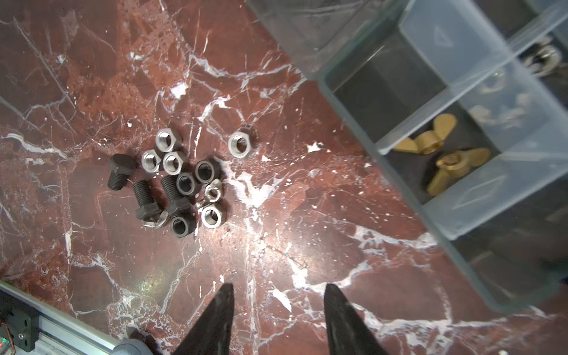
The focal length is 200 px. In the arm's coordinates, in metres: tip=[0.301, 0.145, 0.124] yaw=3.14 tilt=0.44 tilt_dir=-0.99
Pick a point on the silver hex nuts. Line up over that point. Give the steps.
Silver hex nuts: at (241, 145)
Spot straight below the gripper: (303, 219)
Error right in the picture ≈ -0.065 m
Error up in the picture ≈ 0.071 m
Picture right, in the arm's axes = (cos(yaw), sin(yaw)) = (cos(3.14), sin(3.14)) = (-1.000, 0.002)
Picture up, in the arm's axes = (-sin(yaw), cos(yaw)) = (-0.002, -1.000)
Move = error right × picture right + error up × picture up = -0.065 × (-1.000, 0.002) + 0.071 × (-0.002, -1.000) = (0.065, -0.071) m
New position = tip + move = (0.301, 0.145) + (0.065, -0.071) = (0.366, 0.074) m
Length of the move = √(0.065² + (-0.071)²) = 0.096 m
Lined up to begin with (within 0.02 m)? 0.096 ≥ 0.02, so no
